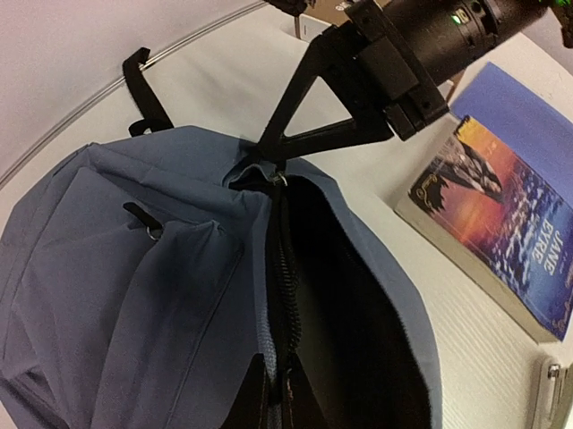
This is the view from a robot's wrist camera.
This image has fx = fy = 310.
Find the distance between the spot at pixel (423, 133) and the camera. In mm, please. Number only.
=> 300
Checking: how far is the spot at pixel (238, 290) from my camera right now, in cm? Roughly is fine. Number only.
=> 22
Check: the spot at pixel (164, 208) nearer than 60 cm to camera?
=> Yes
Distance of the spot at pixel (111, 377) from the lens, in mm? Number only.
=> 194
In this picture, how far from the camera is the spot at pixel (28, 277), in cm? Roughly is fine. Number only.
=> 23
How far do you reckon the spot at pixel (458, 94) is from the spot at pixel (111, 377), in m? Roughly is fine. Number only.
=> 0.48
